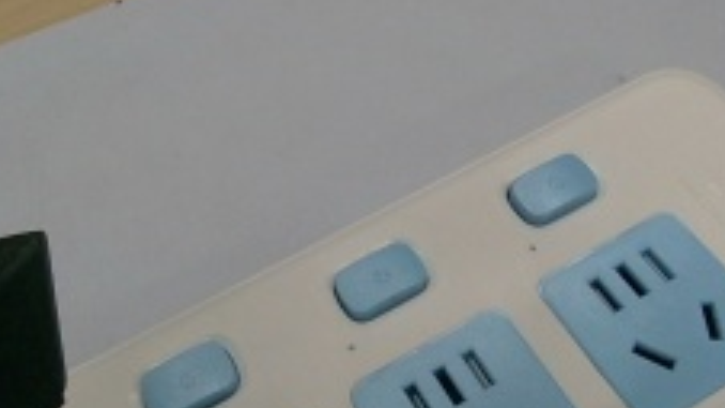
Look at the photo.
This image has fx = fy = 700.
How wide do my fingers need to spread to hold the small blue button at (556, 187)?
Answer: 1.2 cm
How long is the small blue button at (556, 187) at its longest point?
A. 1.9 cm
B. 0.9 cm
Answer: A.
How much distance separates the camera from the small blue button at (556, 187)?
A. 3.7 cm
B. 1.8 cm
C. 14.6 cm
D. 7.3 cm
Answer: C.
